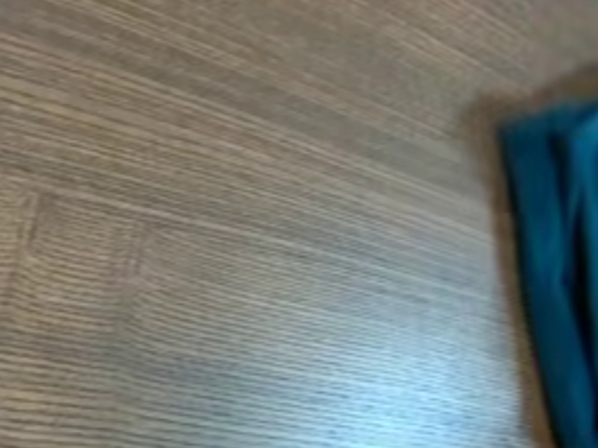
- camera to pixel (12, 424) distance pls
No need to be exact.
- Measured from the camera, pixel (12, 424) is 21 centimeters away.
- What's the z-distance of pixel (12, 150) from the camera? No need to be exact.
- The depth of pixel (12, 150) is 22 centimeters.
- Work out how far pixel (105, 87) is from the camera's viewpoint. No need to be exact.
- Seen from the camera, pixel (105, 87) lies at a depth of 24 centimeters.
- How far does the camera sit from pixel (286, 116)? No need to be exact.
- Seen from the camera, pixel (286, 116) lies at a depth of 28 centimeters.
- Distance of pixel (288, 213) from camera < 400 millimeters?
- Yes.
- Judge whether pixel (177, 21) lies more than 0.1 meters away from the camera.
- Yes.
